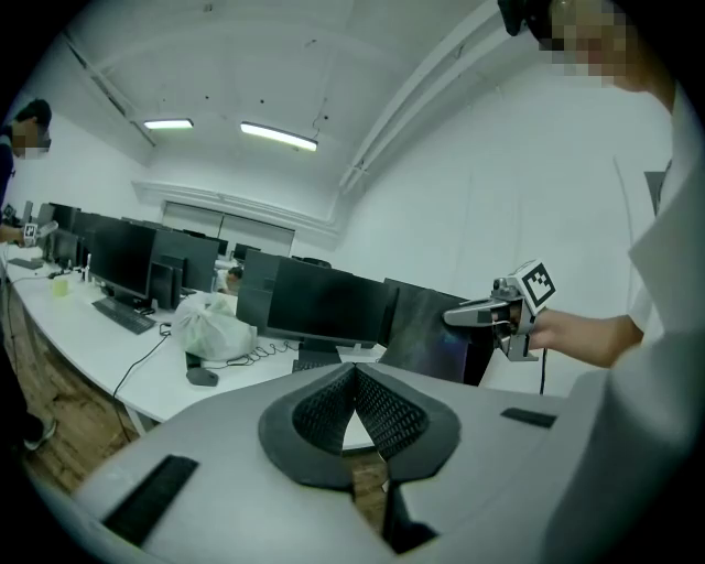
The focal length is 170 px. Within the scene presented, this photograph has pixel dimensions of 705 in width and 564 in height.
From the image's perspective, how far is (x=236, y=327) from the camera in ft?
1.905

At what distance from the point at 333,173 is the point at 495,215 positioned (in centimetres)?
326.4

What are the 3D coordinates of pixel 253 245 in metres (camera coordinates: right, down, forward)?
(-2.253, -0.820, 3.355)

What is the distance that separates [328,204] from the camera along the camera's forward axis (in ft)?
10.569

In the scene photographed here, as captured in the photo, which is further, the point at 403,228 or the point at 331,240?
the point at 331,240

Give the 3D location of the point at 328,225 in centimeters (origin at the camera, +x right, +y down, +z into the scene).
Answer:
(-54.2, -119.2, 338.3)

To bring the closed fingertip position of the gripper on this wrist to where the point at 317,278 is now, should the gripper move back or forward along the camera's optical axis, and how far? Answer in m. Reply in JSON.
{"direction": "forward", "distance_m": 0.610}

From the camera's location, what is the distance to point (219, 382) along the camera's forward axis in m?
0.409

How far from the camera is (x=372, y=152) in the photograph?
190.1 cm

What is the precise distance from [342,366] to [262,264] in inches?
39.67

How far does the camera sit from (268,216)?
309.5cm

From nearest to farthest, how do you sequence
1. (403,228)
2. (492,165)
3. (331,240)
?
1. (492,165)
2. (403,228)
3. (331,240)

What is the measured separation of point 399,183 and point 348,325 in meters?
1.746

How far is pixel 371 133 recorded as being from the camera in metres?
1.561

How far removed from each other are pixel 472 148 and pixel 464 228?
0.637 m

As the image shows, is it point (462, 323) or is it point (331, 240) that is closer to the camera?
point (462, 323)

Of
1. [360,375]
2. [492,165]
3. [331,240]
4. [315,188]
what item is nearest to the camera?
[360,375]

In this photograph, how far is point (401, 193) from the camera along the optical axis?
1.648 meters

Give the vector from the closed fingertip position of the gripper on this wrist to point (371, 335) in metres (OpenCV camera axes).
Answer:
(0.080, 0.221, 0.710)

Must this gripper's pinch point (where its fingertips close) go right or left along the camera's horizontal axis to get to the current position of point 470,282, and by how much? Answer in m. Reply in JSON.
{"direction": "right", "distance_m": 0.585}

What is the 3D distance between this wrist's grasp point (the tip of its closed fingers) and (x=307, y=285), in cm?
63.5

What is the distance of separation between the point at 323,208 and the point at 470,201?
2917 mm

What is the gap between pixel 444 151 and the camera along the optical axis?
1.086 metres

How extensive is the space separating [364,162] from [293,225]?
1.909m

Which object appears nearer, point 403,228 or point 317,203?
point 403,228

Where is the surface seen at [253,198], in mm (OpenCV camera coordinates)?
(-1937, -1599, 2728)

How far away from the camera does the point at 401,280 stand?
1338mm
